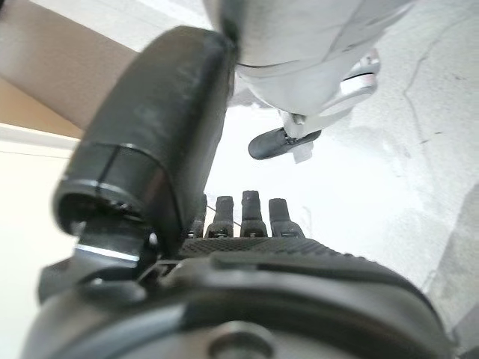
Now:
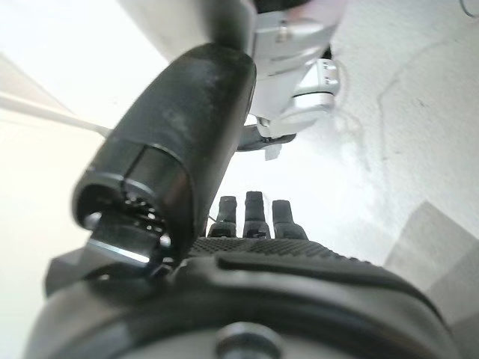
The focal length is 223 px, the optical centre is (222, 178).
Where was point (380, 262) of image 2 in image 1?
[437, 254]
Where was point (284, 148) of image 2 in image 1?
[311, 145]
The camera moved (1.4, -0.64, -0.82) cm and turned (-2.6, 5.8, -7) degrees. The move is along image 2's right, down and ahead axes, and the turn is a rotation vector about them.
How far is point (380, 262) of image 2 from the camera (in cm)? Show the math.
Match in image 1: (437, 254)
Lens distortion: small
With the camera's turn undone = (437, 254) rotated by (2.6, -5.8, 7) degrees = (386, 259)
Parallax in x = 386 − 380 = 6 px, too small to triangulate
Estimated depth ≈ 62.7 cm
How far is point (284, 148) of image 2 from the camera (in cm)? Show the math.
Match in image 1: (311, 145)
Lens distortion: small
With the camera's turn undone = (311, 145) rotated by (2.6, -5.8, 7) degrees = (290, 145)
Parallax in x = 290 − 284 = 6 px, too small to triangulate
Estimated depth ≈ 64.5 cm
